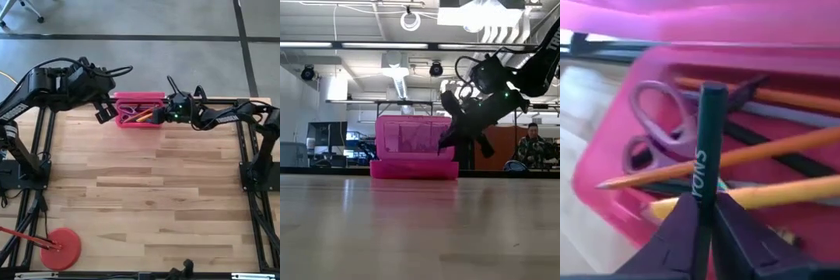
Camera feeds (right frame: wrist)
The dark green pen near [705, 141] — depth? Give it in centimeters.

9 cm

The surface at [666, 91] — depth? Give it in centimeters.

26 cm

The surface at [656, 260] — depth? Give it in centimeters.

6 cm

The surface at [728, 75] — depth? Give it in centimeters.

24 cm

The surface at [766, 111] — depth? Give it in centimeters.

21 cm

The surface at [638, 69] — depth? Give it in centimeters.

27 cm

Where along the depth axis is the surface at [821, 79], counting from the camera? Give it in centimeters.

20 cm

